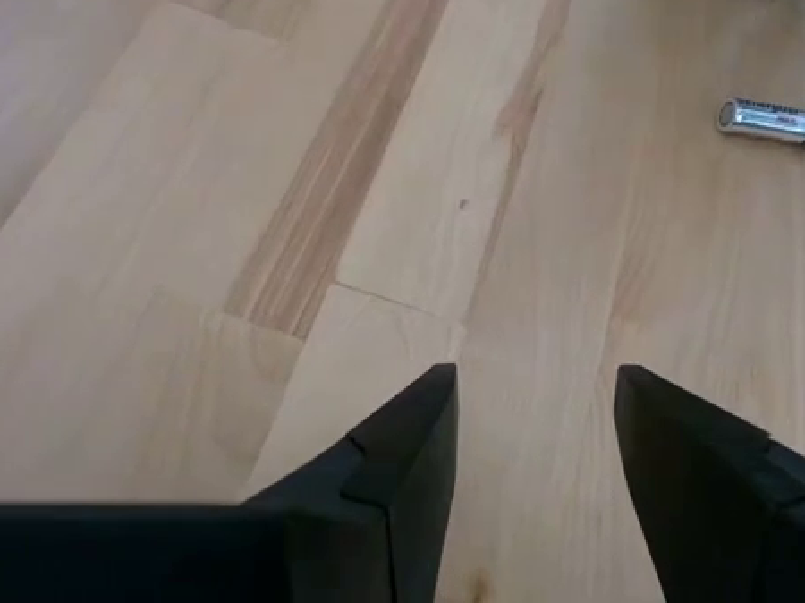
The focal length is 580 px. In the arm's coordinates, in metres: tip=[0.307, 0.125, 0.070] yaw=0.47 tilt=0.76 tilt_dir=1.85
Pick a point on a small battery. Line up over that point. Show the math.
Small battery: pixel (752, 118)
Going straight down, the gripper lands at: (473, 435)
Gap right in the picture ≈ 0.115 m
Gap up in the picture ≈ 0.132 m
Picture right, in the arm's axes = (cos(yaw), sin(yaw)) = (cos(0.47), sin(0.47)) = (0.892, 0.453)
Picture up, in the arm's axes = (-sin(yaw), cos(yaw)) = (-0.453, 0.892)
Move = gap right × picture right + gap up × picture up = 0.115 × (0.892, 0.453) + 0.132 × (-0.453, 0.892) = (0.043, 0.170) m
Goal = tip + move = (0.307, 0.125) + (0.043, 0.170) = (0.350, 0.295) m
Distance to move = √(0.043² + 0.170²) = 0.175 m
Lined up before moving (within 0.02 m)? 0.175 ≥ 0.02, so no
